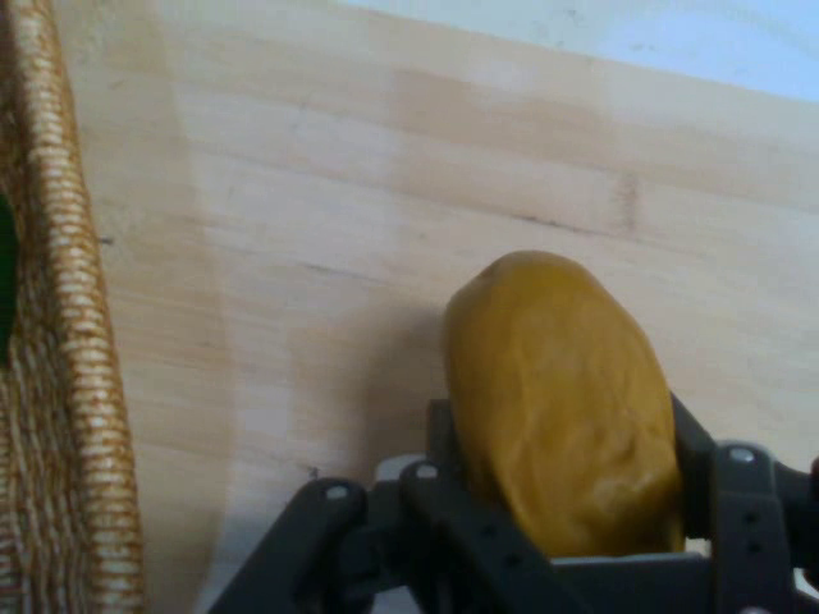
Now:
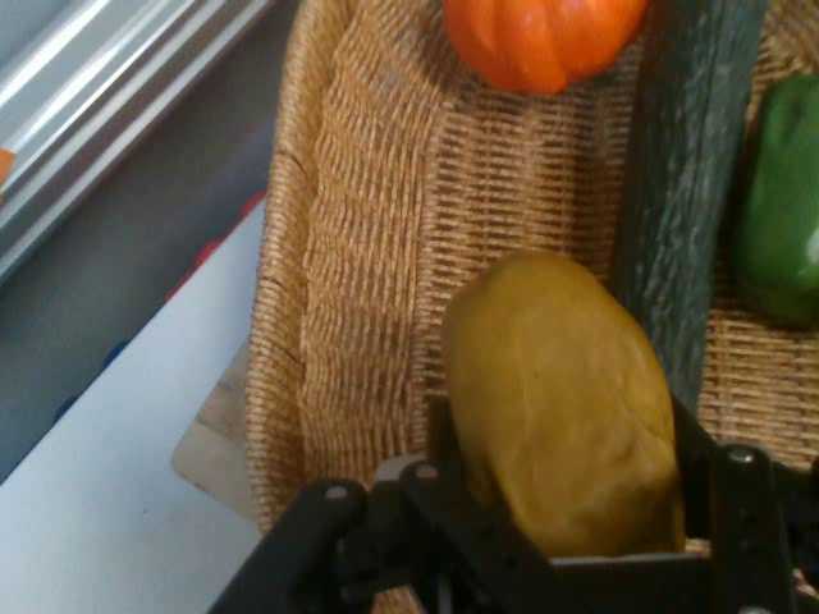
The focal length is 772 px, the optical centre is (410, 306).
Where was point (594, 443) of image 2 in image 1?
moved
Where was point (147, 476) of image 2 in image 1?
out of view
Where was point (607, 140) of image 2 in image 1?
out of view
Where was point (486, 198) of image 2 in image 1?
out of view
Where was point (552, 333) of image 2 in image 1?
moved
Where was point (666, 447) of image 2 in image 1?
moved
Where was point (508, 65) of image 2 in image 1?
out of view
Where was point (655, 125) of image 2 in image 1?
out of view
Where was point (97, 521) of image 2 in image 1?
out of view
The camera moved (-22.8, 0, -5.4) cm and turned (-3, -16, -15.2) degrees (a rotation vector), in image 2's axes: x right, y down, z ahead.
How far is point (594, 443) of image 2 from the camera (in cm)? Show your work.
Same point in image 1: it moved, so can't triangulate
Estimated depth: about 14.6 cm
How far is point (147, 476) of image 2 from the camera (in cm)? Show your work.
Same point in image 1: out of view, so can't triangulate
Estimated depth: about 30.3 cm
